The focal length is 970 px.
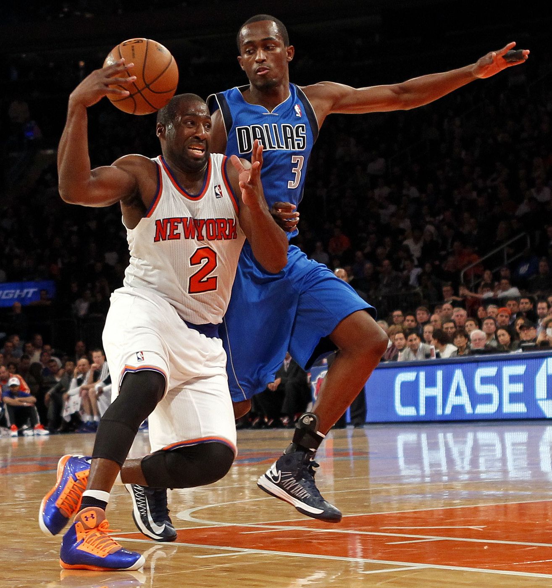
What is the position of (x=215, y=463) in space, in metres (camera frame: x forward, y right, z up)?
(3.86, -0.24, -0.67)

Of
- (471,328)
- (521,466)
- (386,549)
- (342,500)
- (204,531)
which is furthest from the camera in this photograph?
(471,328)

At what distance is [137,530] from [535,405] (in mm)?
8444

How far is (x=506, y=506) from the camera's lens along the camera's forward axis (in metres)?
4.75

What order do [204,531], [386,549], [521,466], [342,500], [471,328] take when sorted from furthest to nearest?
1. [471,328]
2. [521,466]
3. [342,500]
4. [204,531]
5. [386,549]

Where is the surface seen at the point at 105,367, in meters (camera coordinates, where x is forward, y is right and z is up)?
(16.03, -2.81, -1.21)

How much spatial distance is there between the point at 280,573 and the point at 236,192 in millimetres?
1702

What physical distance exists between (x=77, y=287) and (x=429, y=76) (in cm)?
1618

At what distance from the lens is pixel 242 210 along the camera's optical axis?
13.6 feet

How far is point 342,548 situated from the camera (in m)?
3.71

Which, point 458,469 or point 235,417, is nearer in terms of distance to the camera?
point 235,417

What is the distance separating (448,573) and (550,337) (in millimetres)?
9462

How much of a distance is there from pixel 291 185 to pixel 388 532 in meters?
1.72

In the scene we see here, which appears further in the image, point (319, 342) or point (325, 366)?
point (325, 366)

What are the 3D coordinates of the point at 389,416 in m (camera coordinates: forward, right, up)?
(13.61, 1.58, -1.70)

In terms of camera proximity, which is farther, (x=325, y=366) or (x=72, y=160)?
(x=325, y=366)

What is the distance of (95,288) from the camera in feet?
66.5

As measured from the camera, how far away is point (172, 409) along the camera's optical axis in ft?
12.8

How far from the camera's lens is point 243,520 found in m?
4.60

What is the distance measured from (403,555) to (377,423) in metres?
10.4

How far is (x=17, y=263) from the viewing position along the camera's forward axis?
21.9 meters

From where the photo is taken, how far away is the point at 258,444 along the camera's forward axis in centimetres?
1083

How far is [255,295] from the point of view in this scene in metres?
4.65
